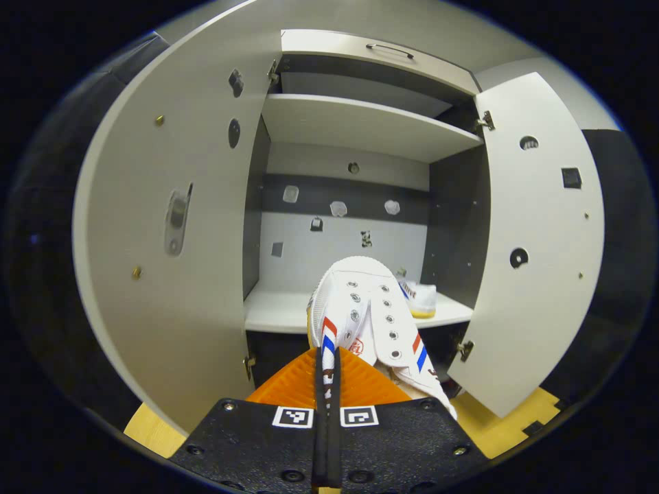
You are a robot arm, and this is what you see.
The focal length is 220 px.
Input: Checking: how far is the shelf at [280, 313] from my camera right now?
[1] 37.9cm
[2] 26.5cm
Output: [1] 37.9cm
Input: What's the distance to the white shoe at [362, 317] from the camera position?
[1] 16.5cm
[2] 9.2cm
Output: [1] 16.5cm
Input: Estimate depth: point [191, 350].
[1] 20.7cm
[2] 30.6cm
[3] 14.0cm
[4] 9.5cm
Output: [3] 14.0cm
